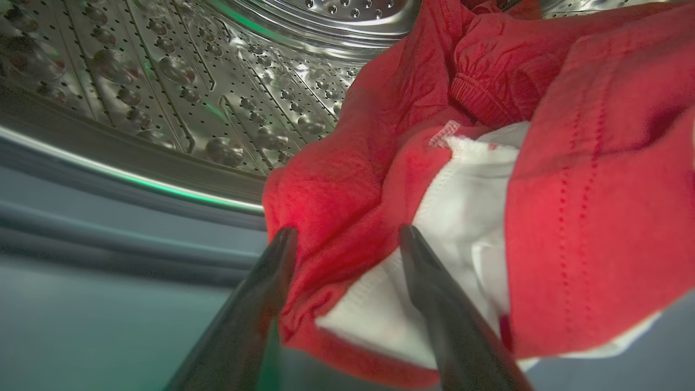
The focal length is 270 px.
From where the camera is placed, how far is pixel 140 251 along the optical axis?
0.305 feet

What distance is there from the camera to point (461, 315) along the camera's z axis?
2.61 inches

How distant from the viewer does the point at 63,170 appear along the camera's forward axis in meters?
0.09

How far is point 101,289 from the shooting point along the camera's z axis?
8.2cm

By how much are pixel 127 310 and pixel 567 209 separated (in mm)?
139

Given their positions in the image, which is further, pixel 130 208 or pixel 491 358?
pixel 130 208

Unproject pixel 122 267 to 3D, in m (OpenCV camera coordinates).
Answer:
(-0.078, 0.027, 0.088)

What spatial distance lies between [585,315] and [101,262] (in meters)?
0.15

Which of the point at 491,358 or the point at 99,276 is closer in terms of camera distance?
the point at 491,358

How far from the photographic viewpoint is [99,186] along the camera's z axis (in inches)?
3.72

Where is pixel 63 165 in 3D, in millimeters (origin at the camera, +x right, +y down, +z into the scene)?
(-103, -8, 90)

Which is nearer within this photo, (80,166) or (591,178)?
(591,178)

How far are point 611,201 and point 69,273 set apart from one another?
160 mm

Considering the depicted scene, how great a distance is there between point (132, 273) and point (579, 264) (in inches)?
5.52

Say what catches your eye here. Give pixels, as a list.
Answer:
- clothes (380, 180)
- washing machine (189, 92)

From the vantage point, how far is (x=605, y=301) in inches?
2.63

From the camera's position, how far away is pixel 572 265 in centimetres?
7.0

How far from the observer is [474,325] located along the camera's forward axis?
0.06 meters
